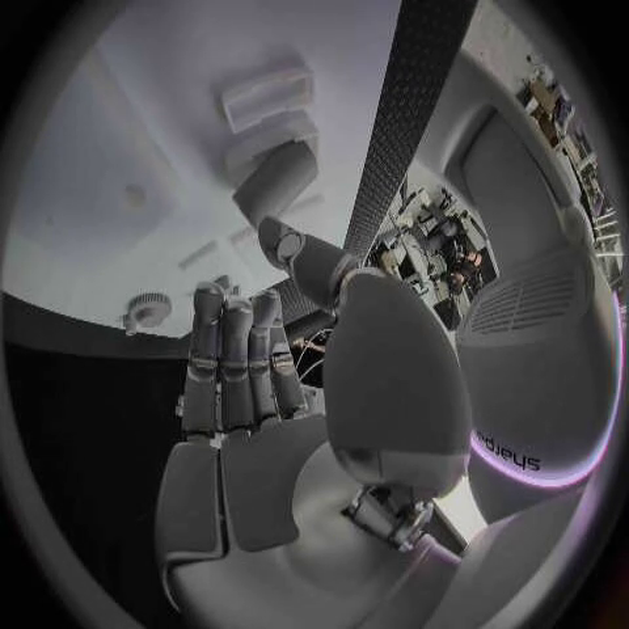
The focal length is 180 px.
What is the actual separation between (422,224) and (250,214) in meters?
2.831

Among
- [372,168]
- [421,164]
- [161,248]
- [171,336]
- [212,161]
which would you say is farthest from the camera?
[171,336]

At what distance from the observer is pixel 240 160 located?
9.8 cm

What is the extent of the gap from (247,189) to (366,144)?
12.2 cm

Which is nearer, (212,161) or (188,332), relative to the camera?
(212,161)

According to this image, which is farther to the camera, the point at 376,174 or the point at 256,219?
the point at 376,174

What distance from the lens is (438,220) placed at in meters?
1.755

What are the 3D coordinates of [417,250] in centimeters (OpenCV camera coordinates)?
(152.7, -71.8, 217.2)

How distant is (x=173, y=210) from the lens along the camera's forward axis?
0.108 m

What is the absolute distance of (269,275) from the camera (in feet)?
0.941

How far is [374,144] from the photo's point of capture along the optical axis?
145mm

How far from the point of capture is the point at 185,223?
12.6cm

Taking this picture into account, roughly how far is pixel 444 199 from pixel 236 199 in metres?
2.855

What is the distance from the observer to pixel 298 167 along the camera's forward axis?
0.105 metres

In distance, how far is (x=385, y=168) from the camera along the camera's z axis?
0.180m

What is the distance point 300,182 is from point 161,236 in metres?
0.130

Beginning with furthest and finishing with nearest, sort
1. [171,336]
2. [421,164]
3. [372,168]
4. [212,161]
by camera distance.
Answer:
[171,336], [421,164], [372,168], [212,161]

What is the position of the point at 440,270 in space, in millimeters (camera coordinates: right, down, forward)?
(1935, -513, 2149)

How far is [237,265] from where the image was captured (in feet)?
0.720

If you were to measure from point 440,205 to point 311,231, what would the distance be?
2.780 metres

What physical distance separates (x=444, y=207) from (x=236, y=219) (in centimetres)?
285.7

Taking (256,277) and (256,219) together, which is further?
(256,277)

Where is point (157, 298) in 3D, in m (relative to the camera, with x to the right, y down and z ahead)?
(-0.196, -0.016, 0.174)
